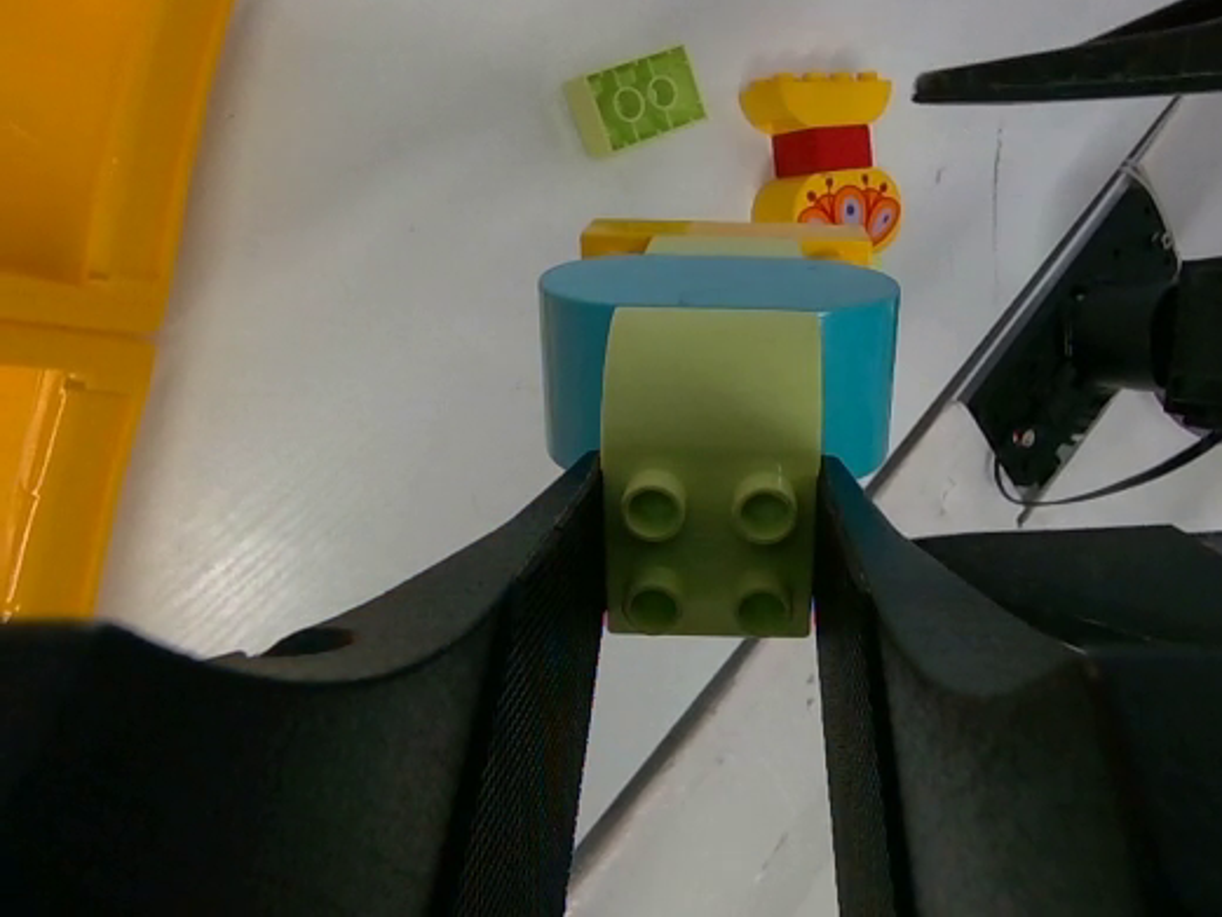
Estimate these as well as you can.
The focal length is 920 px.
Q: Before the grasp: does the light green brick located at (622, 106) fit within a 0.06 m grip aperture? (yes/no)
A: Yes.
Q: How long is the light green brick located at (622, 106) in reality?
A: About 0.050 m.
